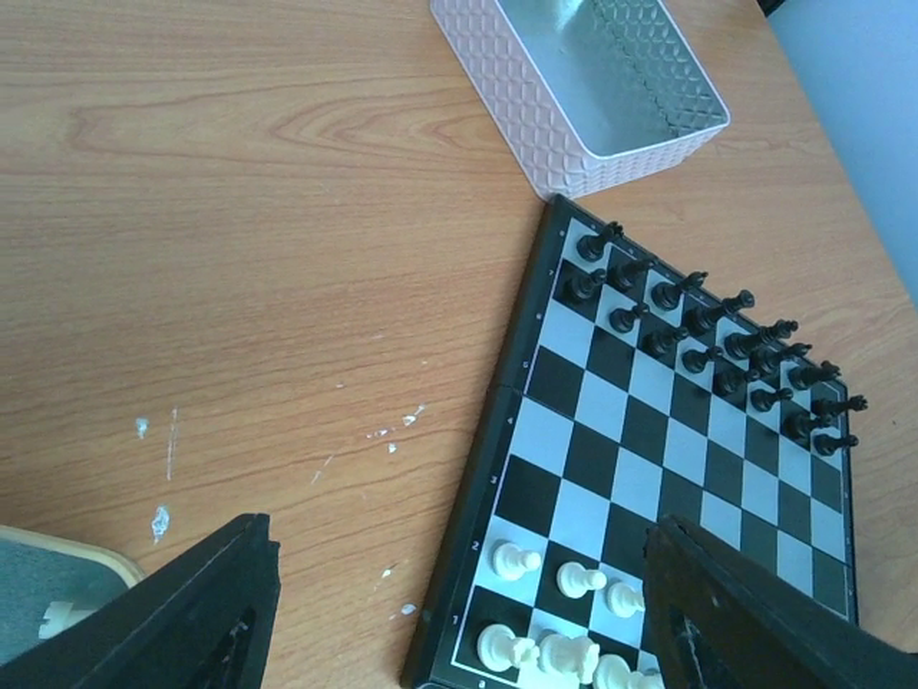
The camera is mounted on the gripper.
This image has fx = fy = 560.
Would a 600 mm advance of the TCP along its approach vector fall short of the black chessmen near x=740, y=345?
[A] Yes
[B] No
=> B
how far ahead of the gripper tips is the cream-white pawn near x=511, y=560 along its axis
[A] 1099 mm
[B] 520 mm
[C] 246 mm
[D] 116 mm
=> D
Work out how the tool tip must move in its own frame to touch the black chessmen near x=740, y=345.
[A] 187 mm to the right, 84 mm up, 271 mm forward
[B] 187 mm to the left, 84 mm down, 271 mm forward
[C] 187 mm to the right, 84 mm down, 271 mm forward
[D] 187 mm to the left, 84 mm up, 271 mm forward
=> C
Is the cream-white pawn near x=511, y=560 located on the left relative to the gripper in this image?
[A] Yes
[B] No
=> B
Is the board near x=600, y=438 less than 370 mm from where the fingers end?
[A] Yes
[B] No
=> A
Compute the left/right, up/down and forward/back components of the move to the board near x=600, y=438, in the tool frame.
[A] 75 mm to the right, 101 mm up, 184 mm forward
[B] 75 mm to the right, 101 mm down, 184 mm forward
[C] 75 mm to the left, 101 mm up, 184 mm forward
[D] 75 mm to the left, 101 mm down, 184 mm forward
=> B
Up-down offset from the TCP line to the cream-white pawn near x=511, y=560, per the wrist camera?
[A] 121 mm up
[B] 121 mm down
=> B
